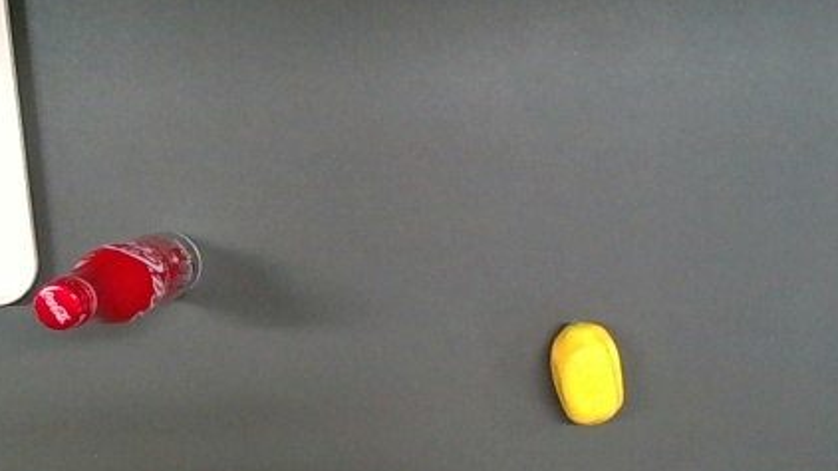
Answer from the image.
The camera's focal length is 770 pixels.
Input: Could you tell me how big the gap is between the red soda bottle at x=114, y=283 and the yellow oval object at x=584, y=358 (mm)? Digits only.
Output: 272
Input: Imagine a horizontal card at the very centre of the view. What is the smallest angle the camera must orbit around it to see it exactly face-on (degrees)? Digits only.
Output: 5
